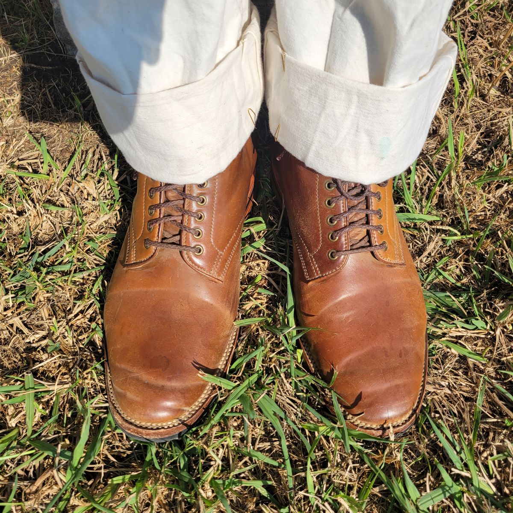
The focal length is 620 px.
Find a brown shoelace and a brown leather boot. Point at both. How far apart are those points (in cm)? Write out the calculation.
Brown shoelace: at (359, 222), depth: about 52.0 cm
Brown leather boot: at (175, 300), depth: about 51.1 cm
Gap in the image plane: about 16.6 cm
Depth gap = 52.0 - 51.1 = 0.9 cm
Distance = sqrt(gap in the image plane^2 + depth gap^2) = sqrt(16.6^2 + 0.9^2) = 16.6 cm
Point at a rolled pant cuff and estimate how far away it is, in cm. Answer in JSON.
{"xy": [350, 114], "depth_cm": 43.4}
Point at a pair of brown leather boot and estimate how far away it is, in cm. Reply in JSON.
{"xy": [204, 298], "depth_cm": 51.5}
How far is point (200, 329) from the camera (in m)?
0.511
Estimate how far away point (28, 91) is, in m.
0.631
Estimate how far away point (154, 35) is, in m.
0.401
